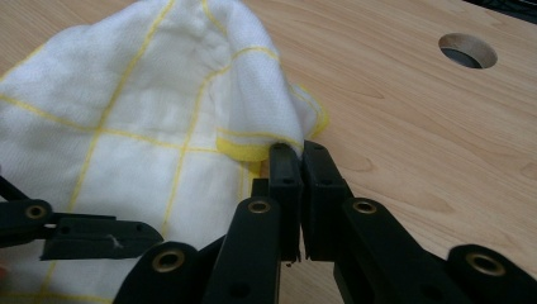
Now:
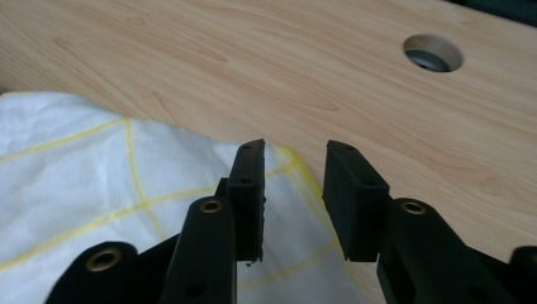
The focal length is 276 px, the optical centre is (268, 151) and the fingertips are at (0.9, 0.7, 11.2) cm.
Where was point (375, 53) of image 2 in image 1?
[414, 49]
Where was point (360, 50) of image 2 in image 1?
[399, 45]
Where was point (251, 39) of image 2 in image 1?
[296, 31]
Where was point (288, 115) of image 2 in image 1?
[337, 100]
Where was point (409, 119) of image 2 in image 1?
[451, 109]
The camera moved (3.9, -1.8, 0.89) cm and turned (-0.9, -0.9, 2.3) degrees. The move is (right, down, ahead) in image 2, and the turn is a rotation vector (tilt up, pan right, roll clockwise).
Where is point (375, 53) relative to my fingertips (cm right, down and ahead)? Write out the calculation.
Match in image 1: (414, 49)
Lens distortion: small
Without the rotation = (414, 49) rotated by (0.9, 0.9, -2.3) degrees = (416, 37)
Disparity in x = 416 - 375 = 41 px
Pixels from centre = 416 - 268 = 148 px
Depth = (focal length * move right - pixels from centre * move ahead) / disparity = (276 * 3.9 - 148 * 0.89) / 41 = (1076.4 - 131.72) / 41 = 944.68 / 41 = 23.0 cm
Right of the camera = (x - centre x) * depth / focal length = (375 - 268) * 23.0 / 276 = 8.9 cm
Down from the camera = (y - centre y) * depth / focal length = (53 - 151) * 23.0 / 276 = -8.2 cm
Offset = (right, down, depth) - fingertips = (8.9, -8.2, 23.0) - (0.9, 0.7, 11.2) = (8.0, -8.9, 11.8) cm
If I closed now, would that point be between the fingertips? no
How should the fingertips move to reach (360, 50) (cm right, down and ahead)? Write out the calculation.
Match in image 1: (399, 45)
Lens distortion: small
Without the rotation = (399, 45) rotated by (0.9, 0.9, -2.3) degrees = (401, 34)
Disparity in x = 401 - 360 = 41 px
Pixels from centre = 401 - 268 = 133 px
Depth = (focal length * move right - pixels from centre * move ahead) / disparity = (276 * 3.9 - 133 * 0.89) / 41 = (1076.4 - 118.37) / 41 = 958.03 / 41 = 23.4 cm
Right of the camera = (x - centre x) * depth / focal length = (360 - 268) * 23.4 / 276 = 7.8 cm
Down from the camera = (y - centre y) * depth / focal length = (50 - 151) * 23.4 / 276 = -8.6 cm
Offset = (right, down, depth) - fingertips = (7.8, -8.6, 23.4) - (0.9, 0.7, 11.2) = (6.9, -9.3, 12.2) cm
If I closed now, would that point be between the fingertips? no
